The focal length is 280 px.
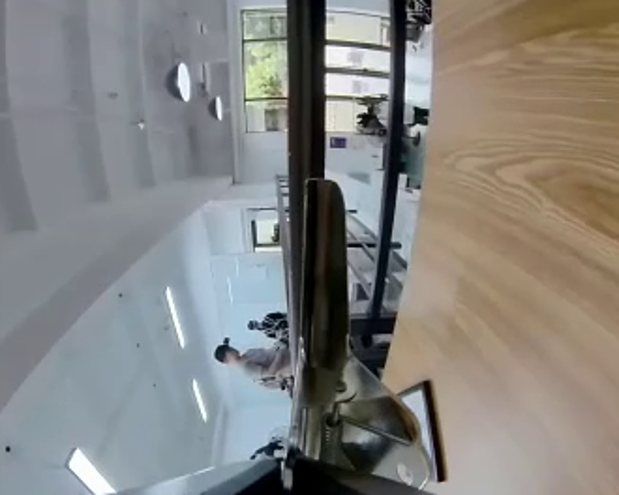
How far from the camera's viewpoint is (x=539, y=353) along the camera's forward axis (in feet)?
0.920

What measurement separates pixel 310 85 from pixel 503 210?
45.1 cm

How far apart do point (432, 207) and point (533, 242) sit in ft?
0.839

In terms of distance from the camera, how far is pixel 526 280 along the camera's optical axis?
1.051 feet

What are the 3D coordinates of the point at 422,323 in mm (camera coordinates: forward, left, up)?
(572, -246, -153)

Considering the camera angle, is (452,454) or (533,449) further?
(452,454)

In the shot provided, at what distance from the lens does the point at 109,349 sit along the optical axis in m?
3.647

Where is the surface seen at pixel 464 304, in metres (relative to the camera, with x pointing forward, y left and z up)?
(0.445, -0.263, -0.085)

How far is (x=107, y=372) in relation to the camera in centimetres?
344.8

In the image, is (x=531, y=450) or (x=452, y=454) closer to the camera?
(x=531, y=450)

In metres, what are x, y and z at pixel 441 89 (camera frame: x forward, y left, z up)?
(0.511, -0.246, 0.308)

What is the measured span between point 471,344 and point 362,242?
1.833 m

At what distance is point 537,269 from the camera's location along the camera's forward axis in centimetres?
30.4

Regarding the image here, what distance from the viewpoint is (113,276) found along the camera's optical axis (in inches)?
67.97

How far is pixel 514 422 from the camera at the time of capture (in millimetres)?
289

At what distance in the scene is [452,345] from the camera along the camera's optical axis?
461 mm

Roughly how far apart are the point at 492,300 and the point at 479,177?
0.191m

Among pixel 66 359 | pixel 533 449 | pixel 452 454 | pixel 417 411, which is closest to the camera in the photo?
pixel 533 449

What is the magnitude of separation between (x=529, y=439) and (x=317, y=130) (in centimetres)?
66.6

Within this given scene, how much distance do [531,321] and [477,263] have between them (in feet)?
0.443

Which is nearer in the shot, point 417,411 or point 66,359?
point 417,411

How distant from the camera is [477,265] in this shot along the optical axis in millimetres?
420

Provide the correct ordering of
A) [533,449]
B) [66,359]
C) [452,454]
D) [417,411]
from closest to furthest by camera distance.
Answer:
[533,449], [452,454], [417,411], [66,359]
